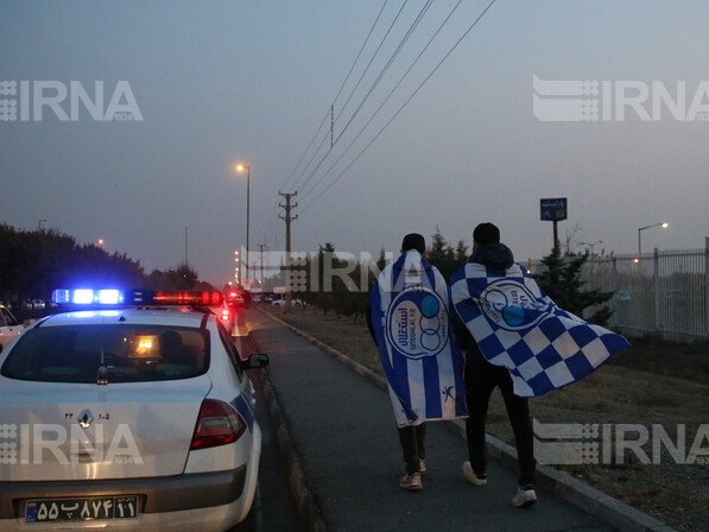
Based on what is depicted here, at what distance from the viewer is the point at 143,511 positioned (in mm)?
4298

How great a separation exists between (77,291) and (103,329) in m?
1.56

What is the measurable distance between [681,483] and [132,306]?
4.37 m

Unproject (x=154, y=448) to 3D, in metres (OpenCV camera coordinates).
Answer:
(-1.07, 0.98, 4.39)

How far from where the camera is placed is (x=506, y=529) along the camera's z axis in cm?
490

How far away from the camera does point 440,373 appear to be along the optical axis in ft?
19.8

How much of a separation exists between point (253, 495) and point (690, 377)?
38.8ft

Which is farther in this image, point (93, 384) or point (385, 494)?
point (385, 494)

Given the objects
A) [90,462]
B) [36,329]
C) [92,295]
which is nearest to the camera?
[90,462]

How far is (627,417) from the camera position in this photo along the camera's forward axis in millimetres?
8695

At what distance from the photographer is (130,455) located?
4346mm

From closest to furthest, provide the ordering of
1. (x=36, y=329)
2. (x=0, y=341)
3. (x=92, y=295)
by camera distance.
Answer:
(x=36, y=329), (x=92, y=295), (x=0, y=341)

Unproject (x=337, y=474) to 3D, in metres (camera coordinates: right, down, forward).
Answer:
(-0.13, 1.73, 6.60)

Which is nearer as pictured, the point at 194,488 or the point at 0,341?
the point at 194,488

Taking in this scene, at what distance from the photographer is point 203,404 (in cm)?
459

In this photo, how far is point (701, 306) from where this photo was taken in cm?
1751

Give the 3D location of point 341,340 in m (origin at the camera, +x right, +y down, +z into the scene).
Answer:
(-0.37, 2.23, 23.81)

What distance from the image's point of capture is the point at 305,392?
39.7 feet

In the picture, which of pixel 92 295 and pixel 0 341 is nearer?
pixel 92 295

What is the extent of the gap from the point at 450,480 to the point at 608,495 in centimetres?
137

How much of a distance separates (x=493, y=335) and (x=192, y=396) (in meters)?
2.19

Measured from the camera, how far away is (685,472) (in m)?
6.13

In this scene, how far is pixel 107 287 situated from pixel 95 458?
2.80 m
